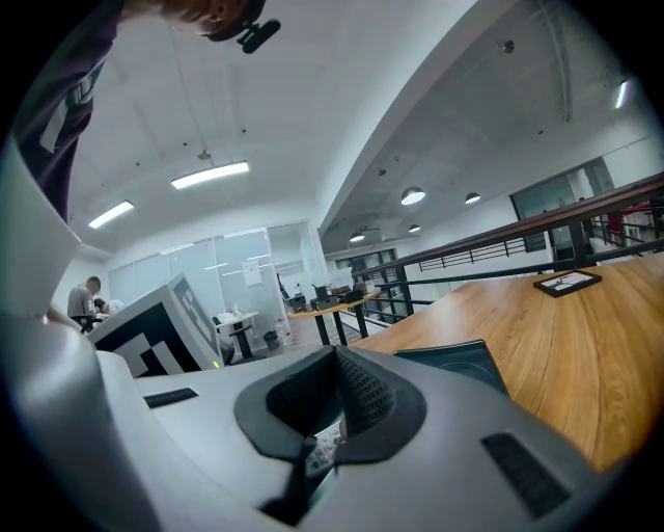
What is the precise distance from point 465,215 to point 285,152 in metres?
6.642

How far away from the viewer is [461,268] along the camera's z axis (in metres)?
6.056

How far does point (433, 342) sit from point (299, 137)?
145.86 inches

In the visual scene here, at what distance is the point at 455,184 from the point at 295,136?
19.774 feet

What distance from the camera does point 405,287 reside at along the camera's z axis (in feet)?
4.872

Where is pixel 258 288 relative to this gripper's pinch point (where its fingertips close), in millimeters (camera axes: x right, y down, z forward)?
(-1564, 394, 2984)

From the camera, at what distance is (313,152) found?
287.5cm

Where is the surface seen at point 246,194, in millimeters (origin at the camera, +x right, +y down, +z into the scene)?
(-2091, -1725, 3283)

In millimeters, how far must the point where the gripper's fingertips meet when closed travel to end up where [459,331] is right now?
432

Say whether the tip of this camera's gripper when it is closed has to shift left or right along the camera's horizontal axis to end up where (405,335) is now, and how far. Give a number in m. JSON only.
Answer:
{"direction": "right", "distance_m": 0.227}

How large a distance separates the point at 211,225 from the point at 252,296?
1.884 metres

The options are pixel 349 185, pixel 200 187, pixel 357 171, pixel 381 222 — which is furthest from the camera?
pixel 381 222

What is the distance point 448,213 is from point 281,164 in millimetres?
6492

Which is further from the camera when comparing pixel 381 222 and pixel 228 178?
pixel 381 222

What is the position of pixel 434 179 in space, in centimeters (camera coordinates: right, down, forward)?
(349.4, -306.0, 451.9)

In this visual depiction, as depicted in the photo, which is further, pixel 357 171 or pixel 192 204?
pixel 192 204

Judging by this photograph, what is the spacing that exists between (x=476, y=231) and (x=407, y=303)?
6.048 metres

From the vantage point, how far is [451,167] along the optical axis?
391.0 centimetres

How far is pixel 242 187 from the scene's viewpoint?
3147mm

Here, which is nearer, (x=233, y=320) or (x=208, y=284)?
(x=233, y=320)

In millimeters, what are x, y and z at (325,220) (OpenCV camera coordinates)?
(-186, -990, 3285)

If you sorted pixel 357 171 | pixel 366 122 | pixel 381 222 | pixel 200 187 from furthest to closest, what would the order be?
1. pixel 381 222
2. pixel 200 187
3. pixel 357 171
4. pixel 366 122

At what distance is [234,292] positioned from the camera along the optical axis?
292.7 centimetres

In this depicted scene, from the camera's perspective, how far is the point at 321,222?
342.3 cm

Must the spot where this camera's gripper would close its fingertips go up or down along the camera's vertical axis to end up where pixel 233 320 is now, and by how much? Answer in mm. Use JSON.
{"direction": "down", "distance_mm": 804}

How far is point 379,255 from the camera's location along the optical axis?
7171mm

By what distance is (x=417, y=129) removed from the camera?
2.574 metres
